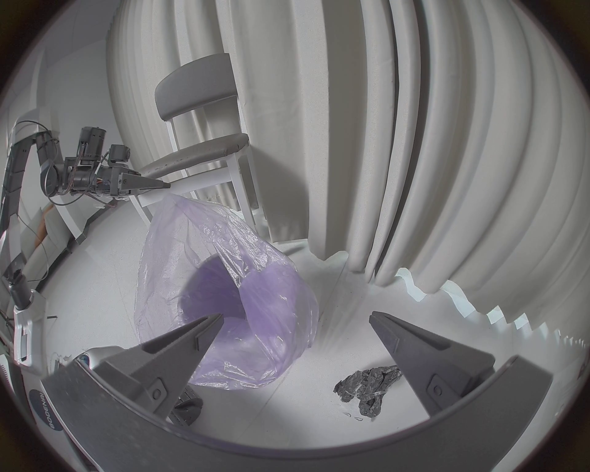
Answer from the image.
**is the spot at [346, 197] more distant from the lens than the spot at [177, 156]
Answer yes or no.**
Yes.

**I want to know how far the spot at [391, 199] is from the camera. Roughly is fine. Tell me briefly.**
11 in or so.

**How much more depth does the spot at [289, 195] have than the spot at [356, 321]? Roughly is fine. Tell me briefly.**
4 in.

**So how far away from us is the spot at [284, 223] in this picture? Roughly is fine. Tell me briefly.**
24 in from the camera.

